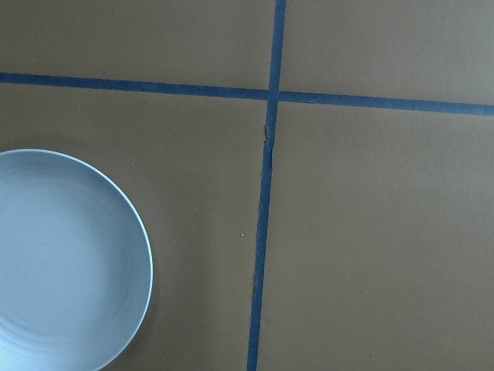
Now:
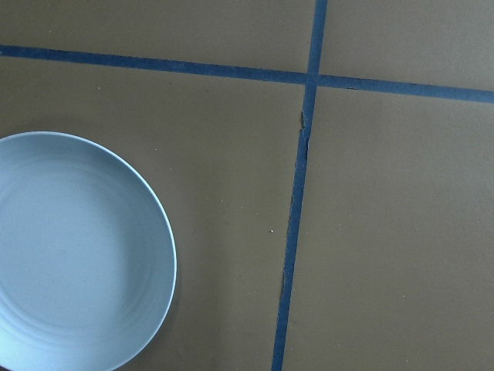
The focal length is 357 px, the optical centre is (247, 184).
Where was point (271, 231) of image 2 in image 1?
[241, 235]
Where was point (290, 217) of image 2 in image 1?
[259, 221]
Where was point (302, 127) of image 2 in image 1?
[266, 139]
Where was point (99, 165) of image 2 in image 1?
[80, 179]
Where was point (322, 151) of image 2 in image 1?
[285, 160]
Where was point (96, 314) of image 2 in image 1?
[78, 321]
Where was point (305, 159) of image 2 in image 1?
[270, 167]
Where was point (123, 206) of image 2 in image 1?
[102, 216]
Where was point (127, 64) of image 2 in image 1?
[105, 86]
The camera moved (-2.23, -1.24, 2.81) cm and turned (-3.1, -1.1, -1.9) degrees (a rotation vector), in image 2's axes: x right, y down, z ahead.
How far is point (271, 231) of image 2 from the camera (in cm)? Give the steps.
Match in image 1: (241, 235)
Lens distortion: small
Corrected for the turn = (241, 235) rotated by (3.1, 1.1, 1.9) degrees = (247, 215)
Disparity in x = 247 - 271 = -24 px
Pixels from centre = 247 - 247 = 0 px
Depth = (focal length * move right - pixels from centre * move ahead) / disparity = (357 * (-2.23) - 0 * 2.81) / (-24) = (-796.11 - 0) / (-24) = -796.11 / (-24) = 33.2 cm
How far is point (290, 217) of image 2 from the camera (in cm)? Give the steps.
Match in image 1: (259, 221)
Lens distortion: small
Corrected for the turn = (259, 221) rotated by (3.1, 1.1, 1.9) degrees = (265, 202)
Disparity in x = 265 - 290 = -25 px
Pixels from centre = 265 - 247 = 18 px
Depth = (focal length * move right - pixels from centre * move ahead) / disparity = (357 * (-2.23) - 18 * 2.81) / (-25) = (-796.11 - 50.58) / (-25) = -846.69 / (-25) = 33.9 cm
